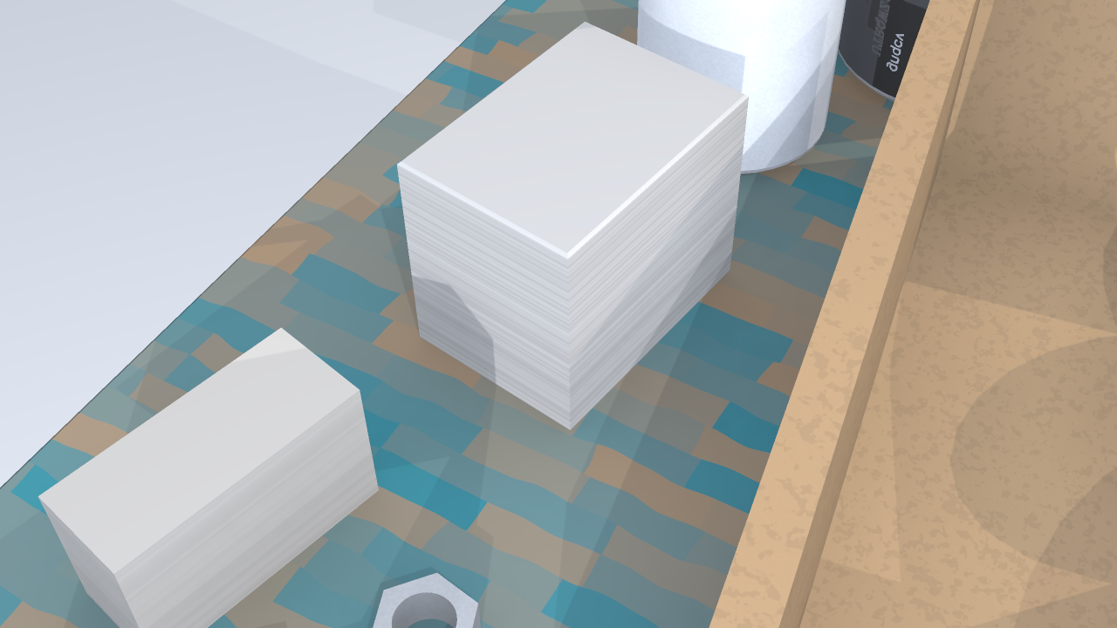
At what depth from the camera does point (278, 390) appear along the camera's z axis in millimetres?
278

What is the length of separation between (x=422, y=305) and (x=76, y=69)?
1.387 m

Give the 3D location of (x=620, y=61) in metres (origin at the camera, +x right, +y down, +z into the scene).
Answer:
(0.014, -0.058, 0.314)

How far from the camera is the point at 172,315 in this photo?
1314 mm

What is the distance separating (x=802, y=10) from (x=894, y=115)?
0.070 m

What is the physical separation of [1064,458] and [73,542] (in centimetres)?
20.8

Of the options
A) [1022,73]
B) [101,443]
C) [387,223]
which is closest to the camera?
[101,443]

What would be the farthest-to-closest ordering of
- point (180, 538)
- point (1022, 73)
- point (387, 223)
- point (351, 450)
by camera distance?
1. point (387, 223)
2. point (1022, 73)
3. point (351, 450)
4. point (180, 538)

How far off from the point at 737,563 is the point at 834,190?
186 mm

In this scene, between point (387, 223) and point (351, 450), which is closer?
point (351, 450)

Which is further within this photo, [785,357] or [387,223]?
[387,223]

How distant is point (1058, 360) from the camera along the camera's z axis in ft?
1.056

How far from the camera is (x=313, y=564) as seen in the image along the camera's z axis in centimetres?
29.0

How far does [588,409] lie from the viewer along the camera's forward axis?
1.036 ft

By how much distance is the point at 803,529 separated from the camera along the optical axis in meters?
0.206

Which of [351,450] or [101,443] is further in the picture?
[101,443]

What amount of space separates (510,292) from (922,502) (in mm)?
99

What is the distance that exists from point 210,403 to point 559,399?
77mm

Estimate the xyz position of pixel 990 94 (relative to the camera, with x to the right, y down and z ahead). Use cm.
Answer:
(10.8, -5.5, 34.4)

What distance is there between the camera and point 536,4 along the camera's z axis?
0.427 m

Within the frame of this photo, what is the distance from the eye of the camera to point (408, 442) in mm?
312

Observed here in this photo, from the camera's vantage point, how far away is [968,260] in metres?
0.345

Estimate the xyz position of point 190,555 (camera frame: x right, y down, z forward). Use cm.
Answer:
(-7.0, 4.6, 26.4)
